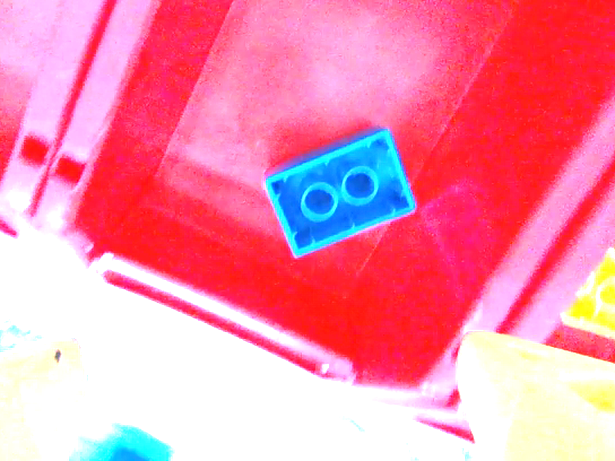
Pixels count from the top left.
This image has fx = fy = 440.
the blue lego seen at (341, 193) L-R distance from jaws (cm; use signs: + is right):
2.7
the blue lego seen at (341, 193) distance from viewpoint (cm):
16.6
